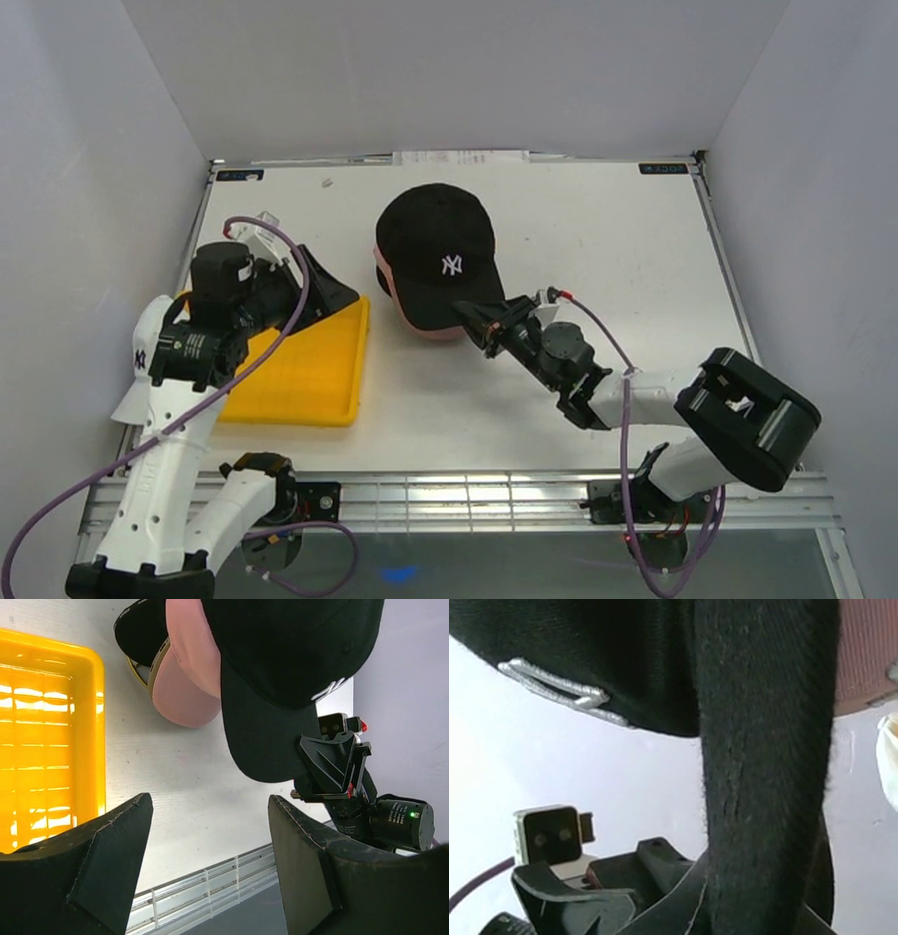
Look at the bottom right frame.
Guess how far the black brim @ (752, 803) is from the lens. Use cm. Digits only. 7.3
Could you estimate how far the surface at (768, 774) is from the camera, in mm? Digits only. 70
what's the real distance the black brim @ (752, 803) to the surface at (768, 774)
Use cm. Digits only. 0.5
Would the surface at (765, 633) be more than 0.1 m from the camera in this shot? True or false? False
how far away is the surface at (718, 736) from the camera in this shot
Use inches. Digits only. 3.2
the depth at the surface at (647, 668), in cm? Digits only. 11.7
